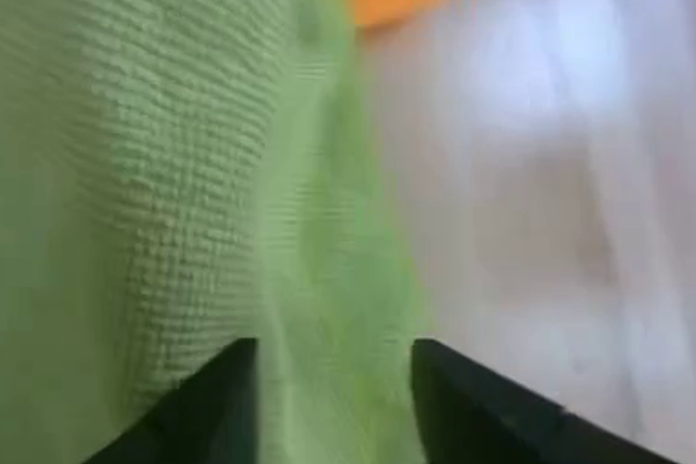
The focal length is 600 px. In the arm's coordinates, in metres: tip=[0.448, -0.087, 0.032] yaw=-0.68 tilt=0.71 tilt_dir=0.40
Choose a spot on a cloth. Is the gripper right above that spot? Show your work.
Cloth: at (324, 329)
Where the gripper would land: (291, 378)
Gap right in the image: about 0.010 m
Gap up in the image: about 0.012 m
Image right, in the arm's axes = (cos(yaw), sin(yaw)) = (cos(-0.68), sin(-0.68)) = (0.778, -0.629)
Image up, in the arm's axes = (-sin(yaw), cos(yaw)) = (0.629, 0.778)
Move = gap right * image right + gap up * image up = 0.010 * (0.778, -0.629) + 0.012 * (0.629, 0.778) = (0.015, 0.003) m
Target = tip + move = (0.448, -0.087) + (0.015, 0.003) = (0.463, -0.084) m
Distance to move = sqrt(0.015^2 + 0.003^2) = 0.015 m
Lined up (within 0.02 m)? 0.015 < 0.02, so yes
